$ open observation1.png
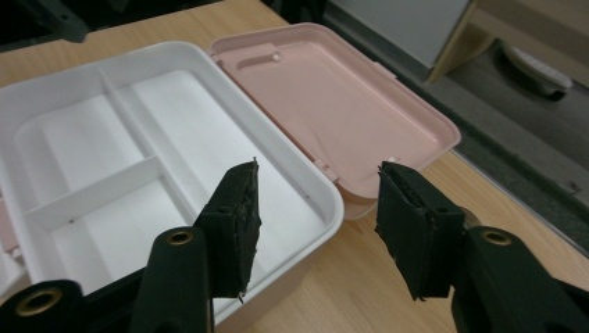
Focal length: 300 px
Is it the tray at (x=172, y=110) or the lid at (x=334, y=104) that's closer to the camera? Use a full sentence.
Of the lid at (x=334, y=104) and the tray at (x=172, y=110), the one nearer the lens is the tray.
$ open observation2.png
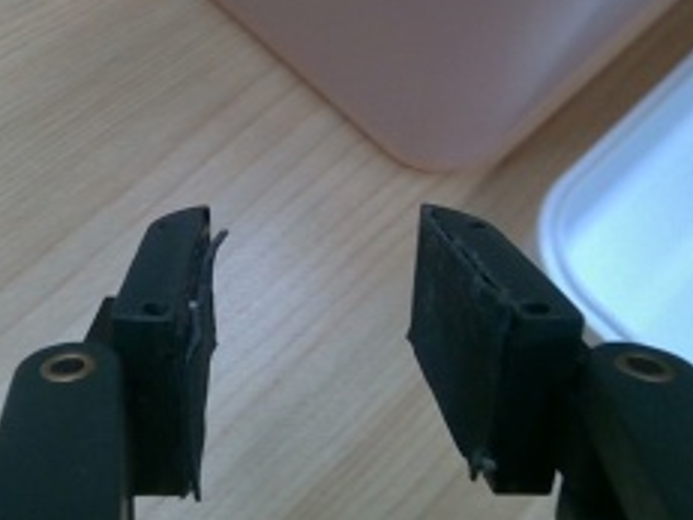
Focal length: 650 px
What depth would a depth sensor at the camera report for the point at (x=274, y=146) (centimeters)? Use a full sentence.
Judging by eye, the point at (x=274, y=146) is 20.4 centimeters from the camera.
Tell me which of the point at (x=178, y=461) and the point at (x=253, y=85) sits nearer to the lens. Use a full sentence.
Of the point at (x=178, y=461) and the point at (x=253, y=85), the camera is closer to the point at (x=178, y=461).
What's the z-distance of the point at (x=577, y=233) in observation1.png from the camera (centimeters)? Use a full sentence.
The picture puts the point at (x=577, y=233) in observation1.png at a depth of 103.8 centimeters.
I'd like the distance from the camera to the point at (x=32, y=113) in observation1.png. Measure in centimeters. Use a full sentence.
Along the camera's viewing axis, the point at (x=32, y=113) in observation1.png is 22.4 centimeters out.
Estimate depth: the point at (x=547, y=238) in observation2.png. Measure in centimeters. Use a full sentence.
The point at (x=547, y=238) in observation2.png has a depth from the camera of 17.5 centimeters.
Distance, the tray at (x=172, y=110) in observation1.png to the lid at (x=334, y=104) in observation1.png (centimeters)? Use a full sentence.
The tray at (x=172, y=110) in observation1.png and the lid at (x=334, y=104) in observation1.png sit about 15.2 centimeters from each other.
